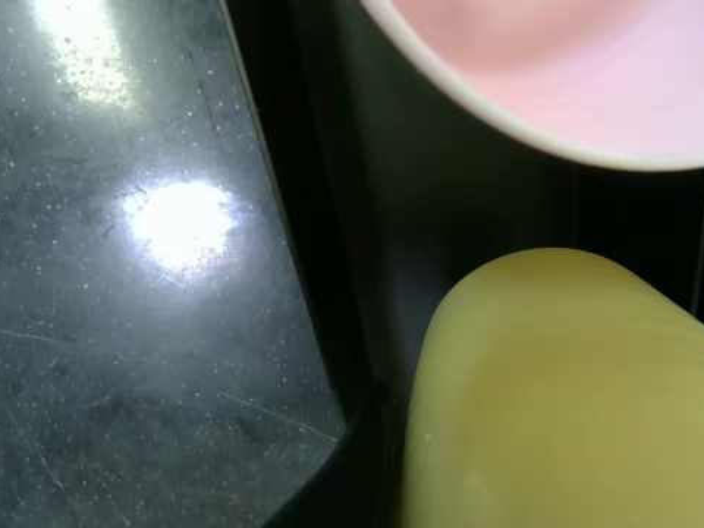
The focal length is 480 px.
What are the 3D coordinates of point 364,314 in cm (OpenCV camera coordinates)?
(0.4, 1.4, 13.4)

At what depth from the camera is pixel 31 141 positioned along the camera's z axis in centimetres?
12.5

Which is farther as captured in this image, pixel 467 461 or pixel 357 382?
pixel 357 382

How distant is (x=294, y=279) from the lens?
5.83 inches

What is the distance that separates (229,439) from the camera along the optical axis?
17.1 cm

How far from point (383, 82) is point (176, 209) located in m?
0.066

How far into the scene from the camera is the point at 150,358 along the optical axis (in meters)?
0.153

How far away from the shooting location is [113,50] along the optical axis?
0.118 m

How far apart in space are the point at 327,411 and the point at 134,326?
2.77 inches

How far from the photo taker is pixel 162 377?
0.513 ft

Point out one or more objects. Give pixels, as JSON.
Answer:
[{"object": "pale cup", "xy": [628, 74]}]

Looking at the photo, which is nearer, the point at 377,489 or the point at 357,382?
the point at 377,489

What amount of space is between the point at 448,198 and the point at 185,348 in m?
0.094

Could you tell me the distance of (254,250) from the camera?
0.142 metres

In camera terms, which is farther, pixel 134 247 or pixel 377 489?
pixel 134 247

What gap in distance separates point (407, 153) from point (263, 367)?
0.283 feet

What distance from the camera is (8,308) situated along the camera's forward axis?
0.142 m

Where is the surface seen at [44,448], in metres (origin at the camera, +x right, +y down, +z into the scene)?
(-0.101, 0.061, 0.163)
